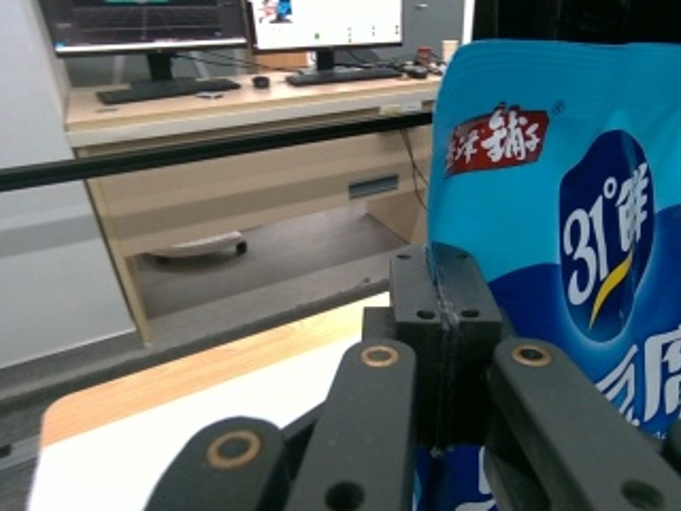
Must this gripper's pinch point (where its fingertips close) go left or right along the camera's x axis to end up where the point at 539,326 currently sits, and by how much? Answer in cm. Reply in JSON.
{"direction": "right", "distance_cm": 4.6}

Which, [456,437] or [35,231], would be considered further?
[35,231]

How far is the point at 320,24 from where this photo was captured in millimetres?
1750

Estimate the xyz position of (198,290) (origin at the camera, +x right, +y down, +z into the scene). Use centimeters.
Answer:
(-55.0, 13.8, 186.8)

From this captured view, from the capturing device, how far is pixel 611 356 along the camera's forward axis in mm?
158

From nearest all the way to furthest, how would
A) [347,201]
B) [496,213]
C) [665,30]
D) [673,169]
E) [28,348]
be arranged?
1. [496,213]
2. [673,169]
3. [665,30]
4. [28,348]
5. [347,201]

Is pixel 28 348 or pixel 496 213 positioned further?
pixel 28 348

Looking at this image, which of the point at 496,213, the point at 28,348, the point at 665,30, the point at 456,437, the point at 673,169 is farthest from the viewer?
the point at 28,348

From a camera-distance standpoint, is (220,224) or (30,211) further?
(220,224)

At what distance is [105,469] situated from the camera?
44.9 cm

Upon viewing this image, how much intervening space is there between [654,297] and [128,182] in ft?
4.758

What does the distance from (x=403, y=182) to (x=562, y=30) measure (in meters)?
0.737

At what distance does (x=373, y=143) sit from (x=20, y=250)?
1.108 m

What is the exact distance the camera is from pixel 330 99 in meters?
1.498

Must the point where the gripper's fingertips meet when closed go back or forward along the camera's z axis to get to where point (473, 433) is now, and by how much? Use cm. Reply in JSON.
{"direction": "back", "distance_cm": 2.8}

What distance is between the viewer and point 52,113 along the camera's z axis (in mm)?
1216

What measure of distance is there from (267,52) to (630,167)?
1.781 m

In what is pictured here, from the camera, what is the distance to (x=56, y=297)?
1.405 metres

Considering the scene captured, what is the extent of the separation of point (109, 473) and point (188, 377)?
0.142 metres

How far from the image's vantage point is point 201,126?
1346 millimetres

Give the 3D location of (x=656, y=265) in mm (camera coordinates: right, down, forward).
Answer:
(112, 3, 153)

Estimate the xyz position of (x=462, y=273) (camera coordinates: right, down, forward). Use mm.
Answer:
(26, 4, 96)

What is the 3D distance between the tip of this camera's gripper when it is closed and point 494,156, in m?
0.039

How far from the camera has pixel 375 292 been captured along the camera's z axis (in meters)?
1.779

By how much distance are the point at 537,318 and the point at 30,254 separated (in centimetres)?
149.2

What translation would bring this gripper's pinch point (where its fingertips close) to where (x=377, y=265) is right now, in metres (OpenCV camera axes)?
(0.141, 0.033, 1.846)

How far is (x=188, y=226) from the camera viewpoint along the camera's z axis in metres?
1.522
